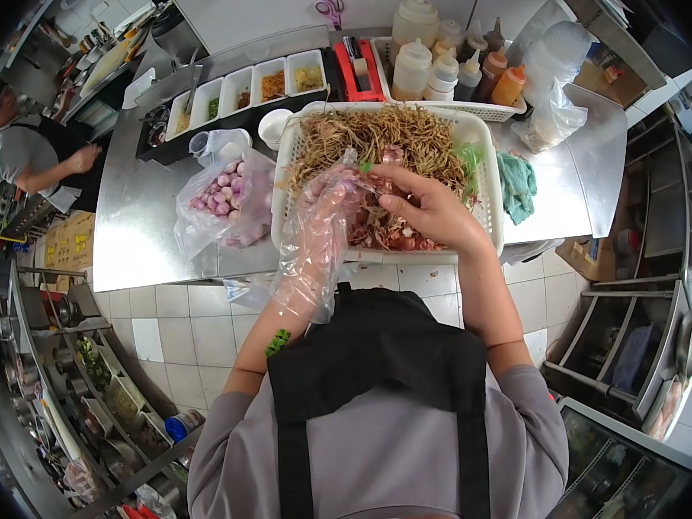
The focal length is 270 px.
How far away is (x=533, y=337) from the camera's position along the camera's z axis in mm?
1117

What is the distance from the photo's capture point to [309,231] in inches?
11.57

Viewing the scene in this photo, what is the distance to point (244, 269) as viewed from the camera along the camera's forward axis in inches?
18.93

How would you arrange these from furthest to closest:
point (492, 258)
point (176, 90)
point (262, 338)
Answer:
point (176, 90) → point (262, 338) → point (492, 258)

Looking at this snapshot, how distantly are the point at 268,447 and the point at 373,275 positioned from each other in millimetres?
1120

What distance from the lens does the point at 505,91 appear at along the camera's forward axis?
14.76 inches

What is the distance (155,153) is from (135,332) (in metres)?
1.538

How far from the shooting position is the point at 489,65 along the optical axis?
35.3 cm

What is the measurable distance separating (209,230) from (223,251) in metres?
0.148

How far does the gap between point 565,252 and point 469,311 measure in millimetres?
1294

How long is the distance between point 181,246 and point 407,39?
0.518 meters

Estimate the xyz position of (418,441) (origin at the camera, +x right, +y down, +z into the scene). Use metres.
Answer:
(0.062, 0.153, 0.180)

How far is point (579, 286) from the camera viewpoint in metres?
1.045

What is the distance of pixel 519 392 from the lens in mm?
214

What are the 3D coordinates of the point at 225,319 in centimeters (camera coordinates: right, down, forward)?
(-69.5, 34.4, 139.7)

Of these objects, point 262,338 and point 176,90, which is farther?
point 176,90

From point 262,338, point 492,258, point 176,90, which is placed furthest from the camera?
point 176,90

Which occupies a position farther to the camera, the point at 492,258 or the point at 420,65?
the point at 420,65

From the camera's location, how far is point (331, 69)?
423 mm

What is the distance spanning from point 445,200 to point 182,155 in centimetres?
58.9

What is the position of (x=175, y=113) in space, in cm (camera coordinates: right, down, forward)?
(-39.4, -34.3, 45.3)

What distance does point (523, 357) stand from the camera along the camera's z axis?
296 millimetres
